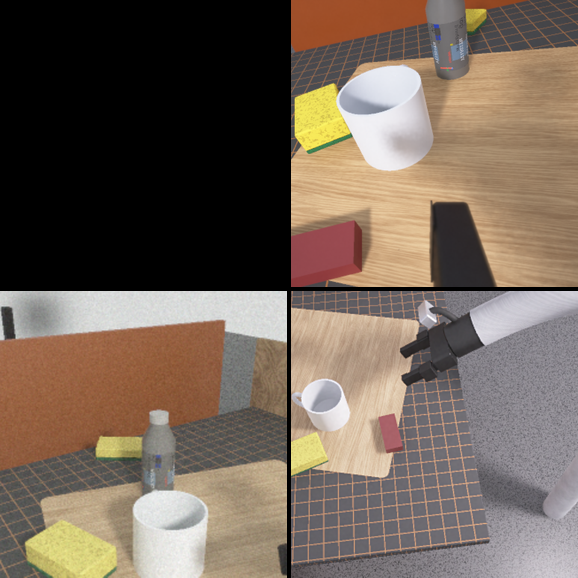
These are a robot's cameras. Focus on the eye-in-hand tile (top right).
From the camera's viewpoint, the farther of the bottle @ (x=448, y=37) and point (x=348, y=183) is the bottle @ (x=448, y=37).
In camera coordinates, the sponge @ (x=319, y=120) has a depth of 32.3 centimetres.
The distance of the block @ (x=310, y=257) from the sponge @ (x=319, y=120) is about 17.4 centimetres.
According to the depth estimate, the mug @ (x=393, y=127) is 24.9 centimetres from the camera.
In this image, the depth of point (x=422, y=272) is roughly 21.0 centimetres.
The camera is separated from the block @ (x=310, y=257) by 21.2 centimetres.
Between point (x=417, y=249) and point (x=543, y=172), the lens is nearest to point (x=417, y=249).
